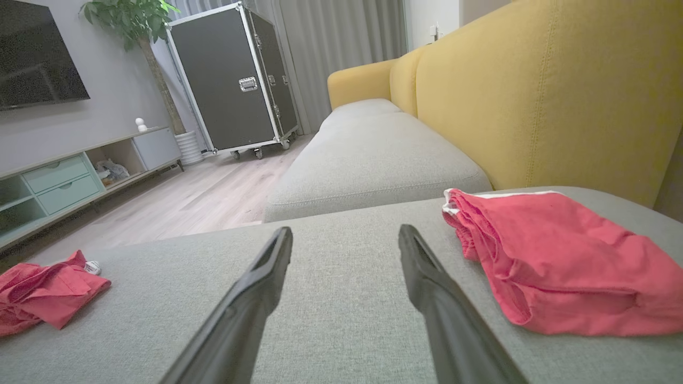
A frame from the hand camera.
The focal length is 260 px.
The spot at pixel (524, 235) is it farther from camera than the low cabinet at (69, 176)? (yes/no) no
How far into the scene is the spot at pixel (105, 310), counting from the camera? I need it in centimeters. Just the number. 29.8
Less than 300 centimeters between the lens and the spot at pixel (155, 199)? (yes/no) yes
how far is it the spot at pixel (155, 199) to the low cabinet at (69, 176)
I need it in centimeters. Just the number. 53.2
